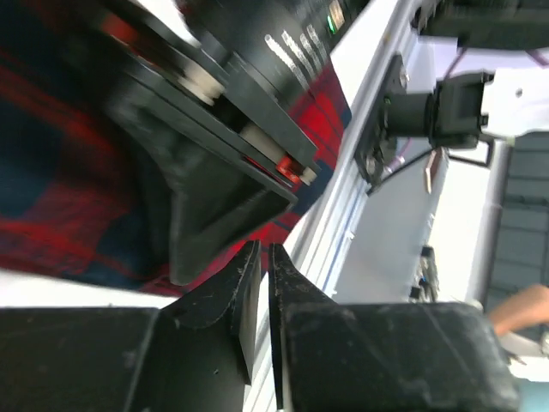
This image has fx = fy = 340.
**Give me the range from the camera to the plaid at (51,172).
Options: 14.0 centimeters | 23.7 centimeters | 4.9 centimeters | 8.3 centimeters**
14.0 centimeters

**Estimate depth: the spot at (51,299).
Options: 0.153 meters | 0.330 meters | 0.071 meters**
0.153 meters

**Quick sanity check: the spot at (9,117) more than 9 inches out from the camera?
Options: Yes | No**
No

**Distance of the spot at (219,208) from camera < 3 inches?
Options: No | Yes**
No

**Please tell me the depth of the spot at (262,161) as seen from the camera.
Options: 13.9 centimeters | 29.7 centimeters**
13.9 centimeters

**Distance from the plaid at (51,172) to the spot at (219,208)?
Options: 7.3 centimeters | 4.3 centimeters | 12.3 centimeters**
7.3 centimeters

